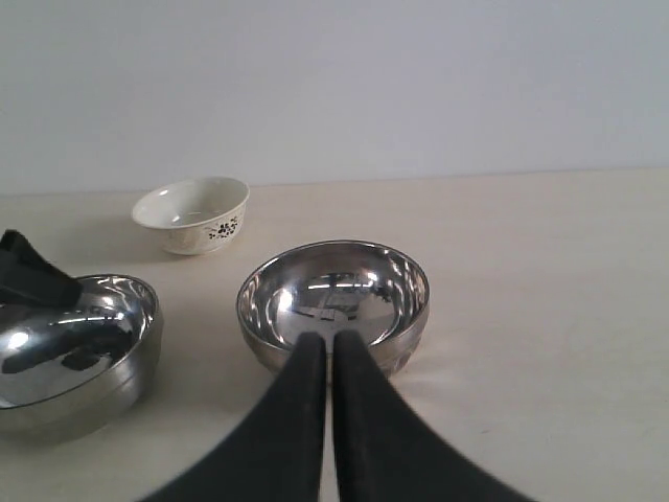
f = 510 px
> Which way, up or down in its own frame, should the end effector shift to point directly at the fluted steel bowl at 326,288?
You'd move down.
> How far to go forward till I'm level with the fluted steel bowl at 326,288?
Approx. 26.8 cm.
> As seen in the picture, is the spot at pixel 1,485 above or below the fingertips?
In the picture, the spot at pixel 1,485 is below the fingertips.
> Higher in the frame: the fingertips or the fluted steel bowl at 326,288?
The fluted steel bowl at 326,288 is higher in the frame.
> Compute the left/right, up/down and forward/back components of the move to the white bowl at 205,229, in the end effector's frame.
Move the gripper 12.5 cm left, 11.1 cm down and 39.3 cm forward.
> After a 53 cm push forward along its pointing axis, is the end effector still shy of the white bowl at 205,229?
No.
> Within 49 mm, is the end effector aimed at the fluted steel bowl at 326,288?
No.
